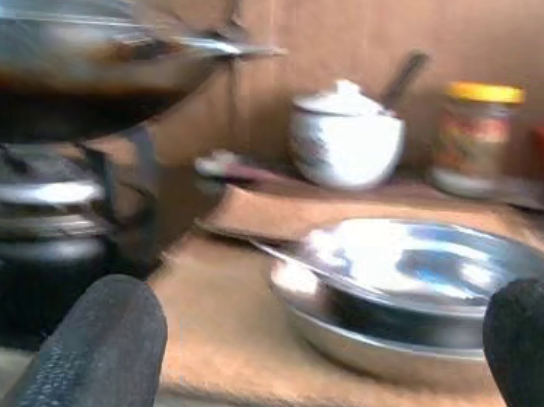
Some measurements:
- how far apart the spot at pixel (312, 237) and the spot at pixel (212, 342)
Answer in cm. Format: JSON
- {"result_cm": 9.4}
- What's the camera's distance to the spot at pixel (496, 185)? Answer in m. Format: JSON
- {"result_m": 0.673}
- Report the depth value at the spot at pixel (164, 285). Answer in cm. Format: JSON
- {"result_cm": 38.0}
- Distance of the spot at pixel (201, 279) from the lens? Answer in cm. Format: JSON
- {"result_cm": 39.0}
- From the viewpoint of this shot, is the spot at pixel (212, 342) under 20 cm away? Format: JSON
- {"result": false}
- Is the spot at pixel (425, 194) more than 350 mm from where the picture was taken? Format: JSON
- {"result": true}
